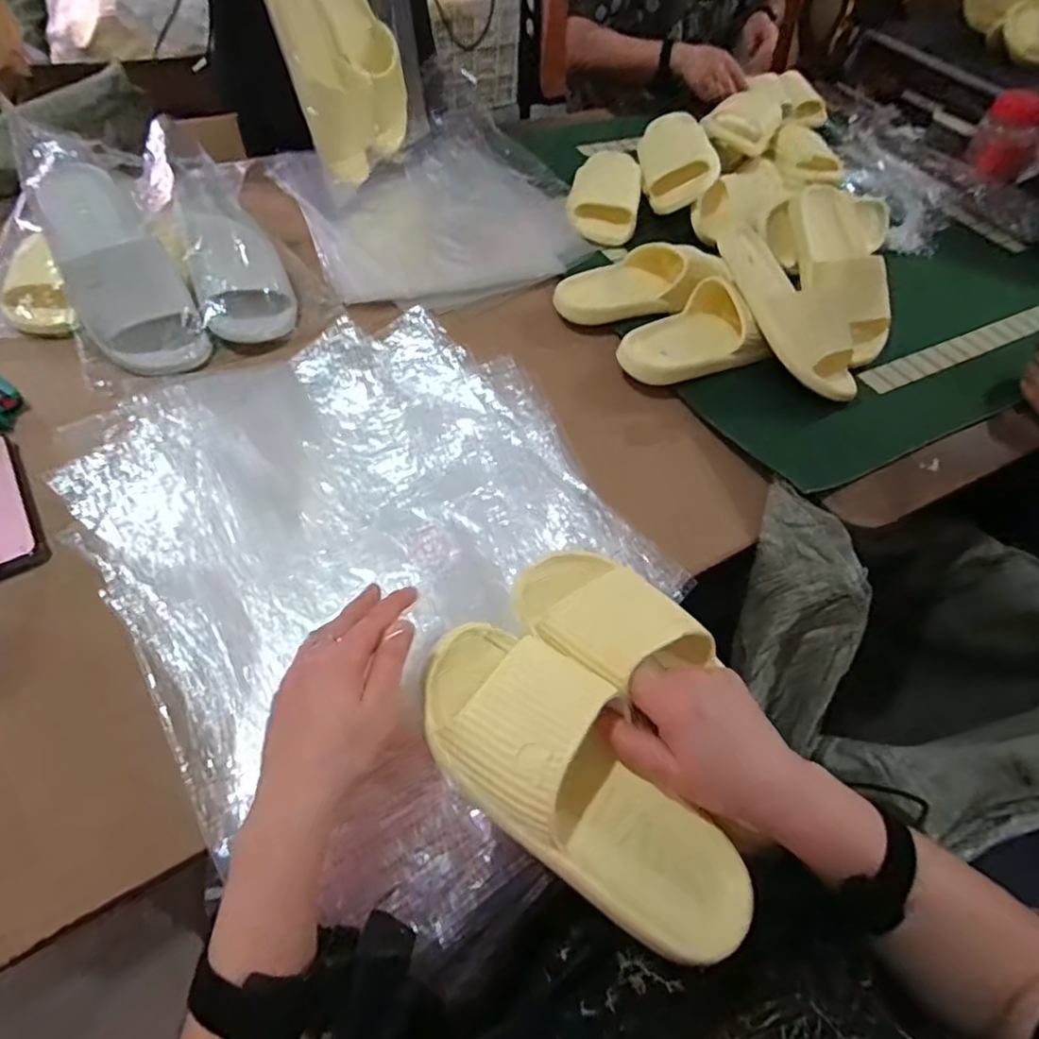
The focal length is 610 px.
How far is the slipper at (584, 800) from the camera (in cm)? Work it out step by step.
Edge pixels: (432, 654), (751, 921)
Physical size across the view ≈ 26.3 cm
Apparent size = √((751 - 432)² + (921 - 654)²) = 416 px
Distance from the camera = focal length × physical size / apparent size = 610 × 26.3 / 416 = 38.6 cm
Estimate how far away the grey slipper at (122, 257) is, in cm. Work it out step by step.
Edge pixels: (63, 164), (169, 375)
Physical size across the view ≈ 25.8 cm
Apparent size = √((169 - 63)² + (375 - 164)²) = 236 px
Distance from the camera = focal length × physical size / apparent size = 610 × 25.8 / 236 = 66.7 cm
